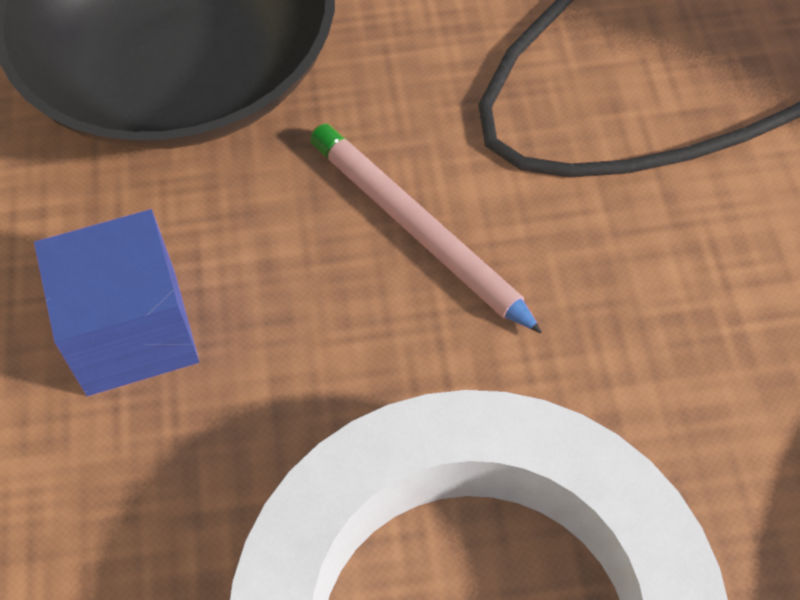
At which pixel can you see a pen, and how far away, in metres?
(423,227), 0.336 metres

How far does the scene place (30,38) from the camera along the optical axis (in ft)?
1.19

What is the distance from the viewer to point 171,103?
36.6 cm

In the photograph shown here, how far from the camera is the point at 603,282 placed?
334mm

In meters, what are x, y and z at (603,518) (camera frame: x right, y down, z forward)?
(0.048, 0.052, 0.274)

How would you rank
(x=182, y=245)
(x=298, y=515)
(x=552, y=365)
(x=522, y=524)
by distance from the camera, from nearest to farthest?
(x=298, y=515) → (x=522, y=524) → (x=552, y=365) → (x=182, y=245)

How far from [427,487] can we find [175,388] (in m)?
0.08

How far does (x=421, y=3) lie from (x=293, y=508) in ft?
0.63

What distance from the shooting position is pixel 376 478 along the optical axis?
0.919ft

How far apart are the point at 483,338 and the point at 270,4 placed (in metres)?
0.14

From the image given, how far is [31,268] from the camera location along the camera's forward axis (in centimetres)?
34.1

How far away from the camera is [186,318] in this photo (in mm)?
324

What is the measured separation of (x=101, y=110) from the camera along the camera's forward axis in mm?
363

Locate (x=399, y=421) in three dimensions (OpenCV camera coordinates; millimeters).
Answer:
(0, 30, 288)

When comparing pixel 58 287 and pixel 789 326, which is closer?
pixel 58 287

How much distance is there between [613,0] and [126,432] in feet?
0.70

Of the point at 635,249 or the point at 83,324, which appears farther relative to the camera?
the point at 635,249

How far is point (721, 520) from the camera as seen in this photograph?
298mm
